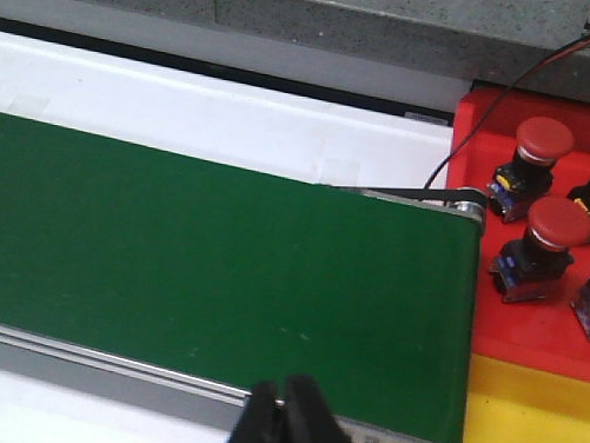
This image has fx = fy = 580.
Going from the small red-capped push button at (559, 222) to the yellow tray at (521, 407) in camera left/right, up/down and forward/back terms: 20 mm left, 116 mm down and 10 mm forward.
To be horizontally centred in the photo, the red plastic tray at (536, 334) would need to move left.
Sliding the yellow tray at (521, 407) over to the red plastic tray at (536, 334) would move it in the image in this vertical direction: up.
